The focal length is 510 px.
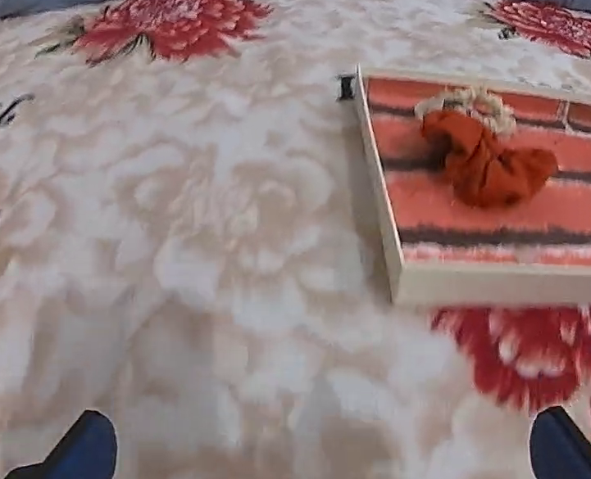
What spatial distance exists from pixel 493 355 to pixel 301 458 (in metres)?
0.117

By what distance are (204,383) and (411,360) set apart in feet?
0.343

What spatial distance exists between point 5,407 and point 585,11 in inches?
38.20

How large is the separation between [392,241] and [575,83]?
1.302 feet

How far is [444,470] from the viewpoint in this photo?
20.7 centimetres

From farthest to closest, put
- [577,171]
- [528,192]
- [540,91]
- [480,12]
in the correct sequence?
[480,12] → [540,91] → [577,171] → [528,192]

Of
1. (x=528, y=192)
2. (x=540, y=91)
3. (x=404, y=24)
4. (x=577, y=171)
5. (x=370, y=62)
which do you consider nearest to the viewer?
(x=528, y=192)

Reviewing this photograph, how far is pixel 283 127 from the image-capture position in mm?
402

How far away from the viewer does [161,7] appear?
24.19 inches

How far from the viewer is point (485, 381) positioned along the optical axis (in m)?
0.241

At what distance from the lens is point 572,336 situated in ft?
0.854

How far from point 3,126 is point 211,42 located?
24.4 cm

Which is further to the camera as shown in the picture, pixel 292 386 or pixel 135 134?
pixel 135 134

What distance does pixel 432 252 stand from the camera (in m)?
0.300

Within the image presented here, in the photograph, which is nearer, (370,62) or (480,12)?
(370,62)

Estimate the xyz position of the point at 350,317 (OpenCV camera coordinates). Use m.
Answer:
(0.029, 0.042, 0.268)

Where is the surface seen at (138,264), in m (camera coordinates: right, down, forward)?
(-0.093, 0.014, 0.290)

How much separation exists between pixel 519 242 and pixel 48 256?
11.93 inches

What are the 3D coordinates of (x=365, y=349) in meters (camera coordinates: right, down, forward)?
(0.036, 0.056, 0.254)

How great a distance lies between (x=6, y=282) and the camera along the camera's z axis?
0.279 metres

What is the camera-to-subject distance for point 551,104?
1.411ft

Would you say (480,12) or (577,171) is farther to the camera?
(480,12)

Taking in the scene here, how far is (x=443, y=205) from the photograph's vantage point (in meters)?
0.333
